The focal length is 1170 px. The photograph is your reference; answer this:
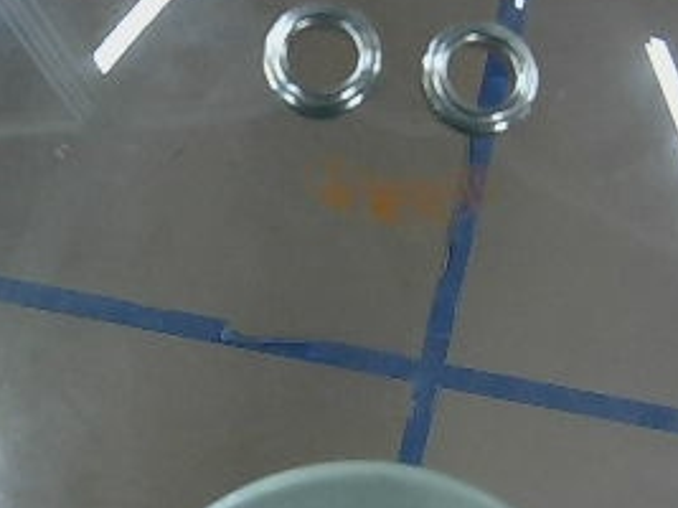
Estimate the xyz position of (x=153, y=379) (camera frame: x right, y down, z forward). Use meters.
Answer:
(-0.059, 0.040, 0.372)

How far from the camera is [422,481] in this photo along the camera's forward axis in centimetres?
14.8

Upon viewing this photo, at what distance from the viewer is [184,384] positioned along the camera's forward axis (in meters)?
0.388

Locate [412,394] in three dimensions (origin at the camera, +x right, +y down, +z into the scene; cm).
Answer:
(2.9, 5.7, 47.1)

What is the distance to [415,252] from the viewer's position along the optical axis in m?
0.461

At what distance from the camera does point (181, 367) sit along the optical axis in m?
0.388

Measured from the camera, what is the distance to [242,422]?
41.3cm

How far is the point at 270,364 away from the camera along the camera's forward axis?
43.0 cm

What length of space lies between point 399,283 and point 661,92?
26.0cm

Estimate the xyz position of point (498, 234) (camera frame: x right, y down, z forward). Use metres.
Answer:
(0.062, -0.007, 0.464)

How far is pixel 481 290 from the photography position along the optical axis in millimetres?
468

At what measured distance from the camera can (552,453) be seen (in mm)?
468

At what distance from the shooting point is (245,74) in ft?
0.673
